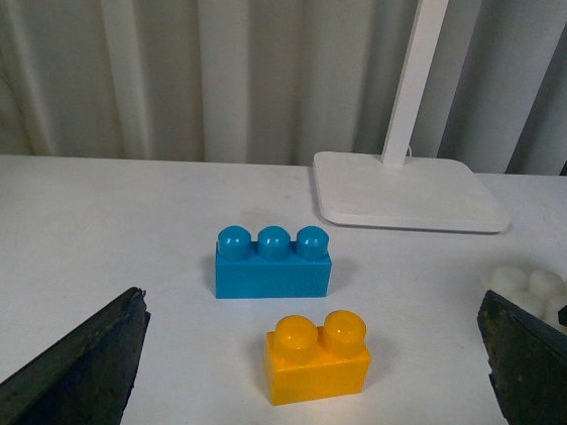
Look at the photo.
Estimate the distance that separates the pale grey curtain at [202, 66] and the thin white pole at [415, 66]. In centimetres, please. 28.8 cm
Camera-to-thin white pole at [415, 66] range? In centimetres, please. 48.6 cm
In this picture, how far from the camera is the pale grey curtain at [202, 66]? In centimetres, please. 57.6 cm
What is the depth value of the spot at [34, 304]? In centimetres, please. 32.6 cm
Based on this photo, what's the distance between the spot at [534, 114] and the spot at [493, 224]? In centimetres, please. 29.8 cm
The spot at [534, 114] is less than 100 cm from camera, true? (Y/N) Y
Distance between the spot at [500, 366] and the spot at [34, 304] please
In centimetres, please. 35.1 cm
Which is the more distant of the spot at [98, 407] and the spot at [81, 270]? The spot at [81, 270]
